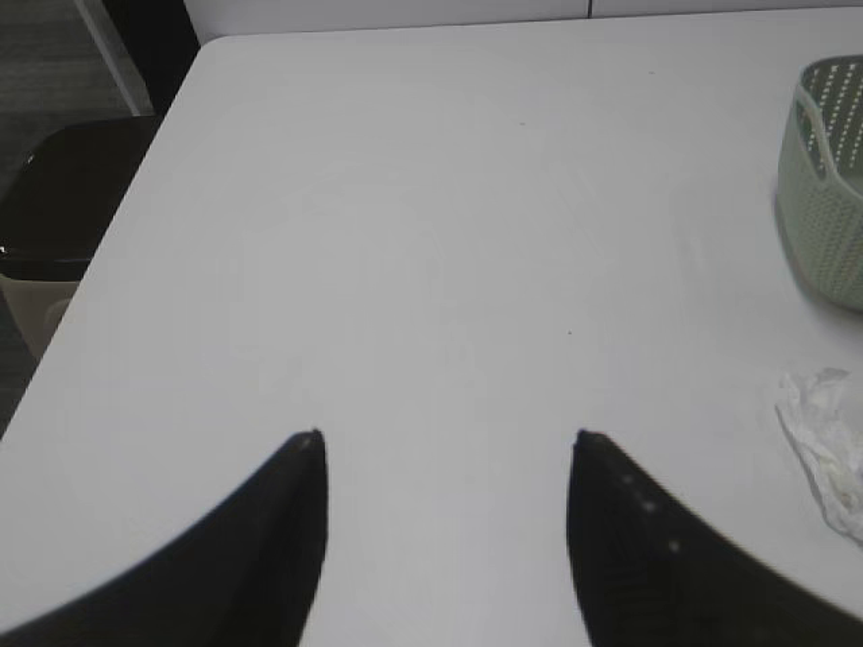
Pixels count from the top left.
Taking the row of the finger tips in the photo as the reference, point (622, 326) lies above it.
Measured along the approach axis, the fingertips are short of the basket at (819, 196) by 266 millimeters.
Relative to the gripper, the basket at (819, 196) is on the right.
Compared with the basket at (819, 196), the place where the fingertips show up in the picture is lower.
